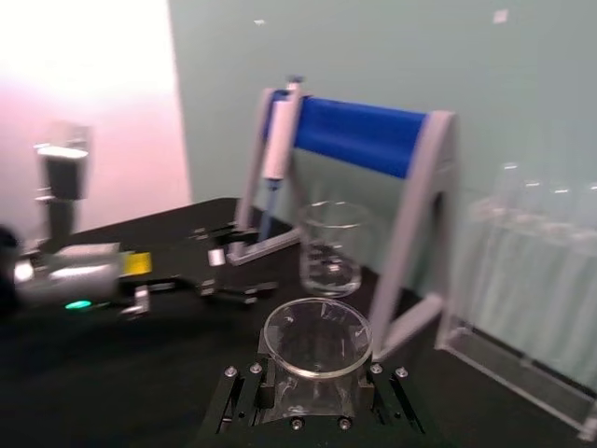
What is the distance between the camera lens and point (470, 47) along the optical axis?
0.397m

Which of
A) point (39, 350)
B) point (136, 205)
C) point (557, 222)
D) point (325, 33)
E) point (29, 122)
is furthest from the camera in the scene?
point (136, 205)

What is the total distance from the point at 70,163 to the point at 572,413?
1.614 feet

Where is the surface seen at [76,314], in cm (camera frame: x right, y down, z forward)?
(-29.1, 11.9, 48.3)

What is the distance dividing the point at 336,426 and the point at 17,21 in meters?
0.994

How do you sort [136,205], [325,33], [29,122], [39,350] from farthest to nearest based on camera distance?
1. [136,205]
2. [29,122]
3. [325,33]
4. [39,350]

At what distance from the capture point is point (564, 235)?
325 mm

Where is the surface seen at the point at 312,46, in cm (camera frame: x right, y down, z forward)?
(2.6, -28.1, 57.7)

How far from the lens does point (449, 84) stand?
426 millimetres

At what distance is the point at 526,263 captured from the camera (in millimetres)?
408

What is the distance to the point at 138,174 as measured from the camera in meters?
1.026

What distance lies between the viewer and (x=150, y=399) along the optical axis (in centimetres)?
36.7

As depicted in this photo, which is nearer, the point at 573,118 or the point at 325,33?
the point at 573,118

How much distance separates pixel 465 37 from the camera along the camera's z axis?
39.8 centimetres

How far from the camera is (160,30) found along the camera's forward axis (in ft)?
3.013

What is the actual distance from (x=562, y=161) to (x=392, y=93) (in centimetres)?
21.8

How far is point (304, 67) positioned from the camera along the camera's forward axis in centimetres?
60.5

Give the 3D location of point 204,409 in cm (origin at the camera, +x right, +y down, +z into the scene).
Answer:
(-9.0, 18.2, 35.8)

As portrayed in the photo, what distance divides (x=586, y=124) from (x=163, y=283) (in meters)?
0.423

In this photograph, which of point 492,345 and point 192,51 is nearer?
point 492,345

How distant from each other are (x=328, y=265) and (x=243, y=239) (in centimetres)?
14.6

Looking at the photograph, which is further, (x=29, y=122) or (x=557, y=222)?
(x=29, y=122)

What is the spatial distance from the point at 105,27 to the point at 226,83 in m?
0.327
